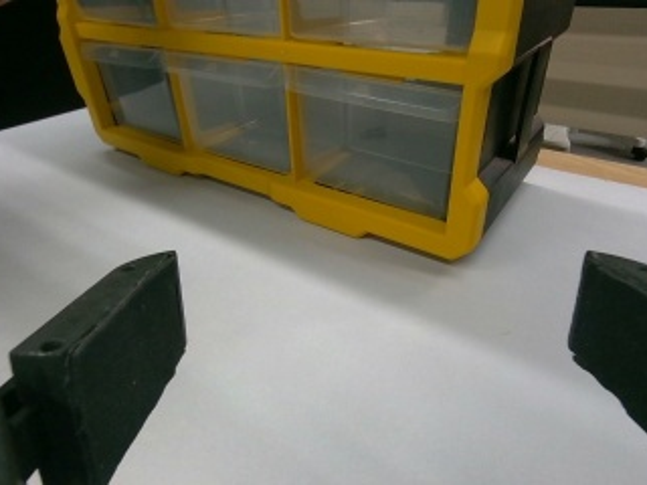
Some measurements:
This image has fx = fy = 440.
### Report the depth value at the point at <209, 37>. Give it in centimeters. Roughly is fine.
30 centimeters

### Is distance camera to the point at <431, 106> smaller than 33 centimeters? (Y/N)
Y

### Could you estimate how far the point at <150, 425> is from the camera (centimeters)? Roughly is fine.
19 centimeters

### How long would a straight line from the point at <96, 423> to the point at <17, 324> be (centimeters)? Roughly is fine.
22 centimeters

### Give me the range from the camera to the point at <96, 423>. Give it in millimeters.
65 millimeters

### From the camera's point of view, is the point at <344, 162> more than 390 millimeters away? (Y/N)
N

